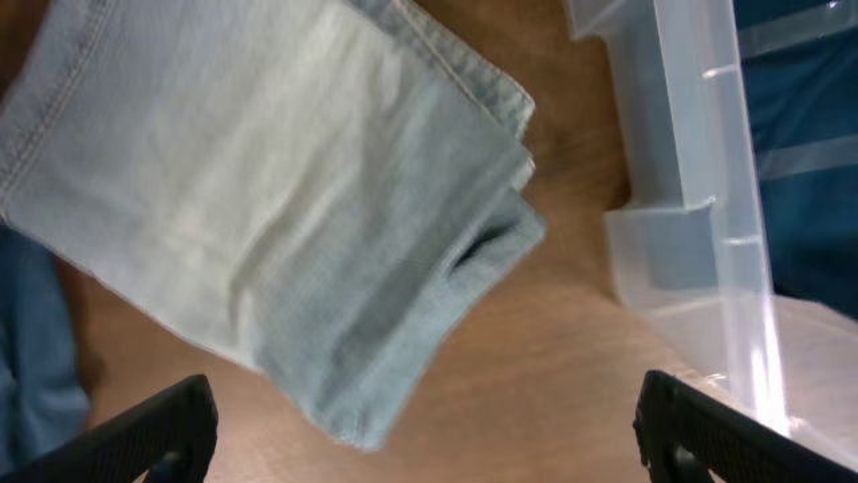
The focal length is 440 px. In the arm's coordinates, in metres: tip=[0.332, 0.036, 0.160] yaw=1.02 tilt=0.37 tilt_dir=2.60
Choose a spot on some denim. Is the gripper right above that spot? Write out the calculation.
Denim: pixel (263, 163)
Where the gripper would land: (429, 290)
Offset right in the picture ≈ -0.090 m
Offset up in the picture ≈ 0.062 m
Picture right, in the arm's axes = (cos(yaw), sin(yaw)) = (cos(1.02), sin(1.02)) = (0.523, 0.852)
Picture up, in the arm's axes = (-sin(yaw), cos(yaw)) = (-0.852, 0.523)
Move = offset right * picture right + offset up * picture up = -0.090 * (0.523, 0.852) + 0.062 * (-0.852, 0.523) = (-0.100, -0.044) m
Goal = tip + move = (0.332, 0.036) + (-0.100, -0.044) = (0.232, -0.008) m
Length of the move = sqrt((-0.100)^2 + (-0.044)^2) = 0.109 m
Lined up (within 0.02 m)? 0.109 >= 0.02, so no
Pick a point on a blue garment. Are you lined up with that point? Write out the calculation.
Blue garment: pixel (43, 397)
Where the gripper would land: (429, 290)
Offset right in the picture ≈ -0.222 m
Offset up in the picture ≈ -0.073 m
Picture right, in the arm's axes = (cos(yaw), sin(yaw)) = (cos(1.02), sin(1.02)) = (0.523, 0.852)
Picture up, in the arm's axes = (-sin(yaw), cos(yaw)) = (-0.852, 0.523)
Move = offset right * picture right + offset up * picture up = -0.222 * (0.523, 0.852) + (-0.073) * (-0.852, 0.523) = (-0.054, -0.227) m
Goal = tip + move = (0.332, 0.036) + (-0.054, -0.227) = (0.278, -0.191) m
Length of the move = sqrt((-0.054)^2 + (-0.227)^2) = 0.233 m
Lined up (within 0.02 m)? 0.233 >= 0.02, so no
